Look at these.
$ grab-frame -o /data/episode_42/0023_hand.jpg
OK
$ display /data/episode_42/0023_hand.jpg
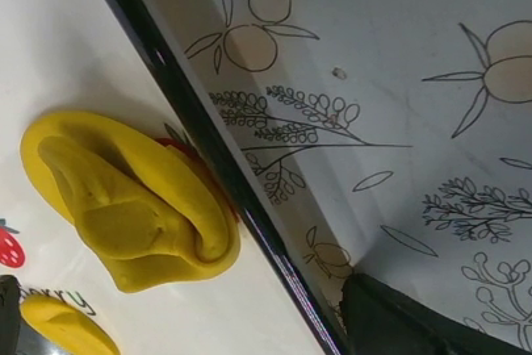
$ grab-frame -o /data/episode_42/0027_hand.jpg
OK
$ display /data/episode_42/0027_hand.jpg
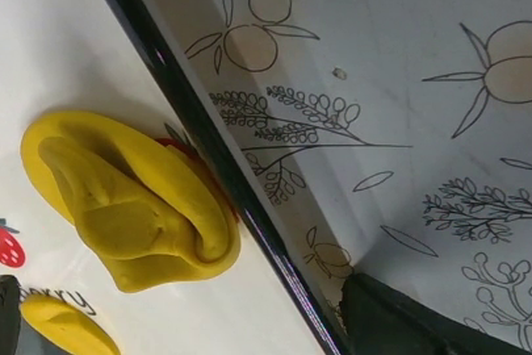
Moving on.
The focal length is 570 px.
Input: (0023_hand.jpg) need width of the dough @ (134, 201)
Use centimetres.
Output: 3.2 cm
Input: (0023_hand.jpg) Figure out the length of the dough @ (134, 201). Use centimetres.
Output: 5.6 cm
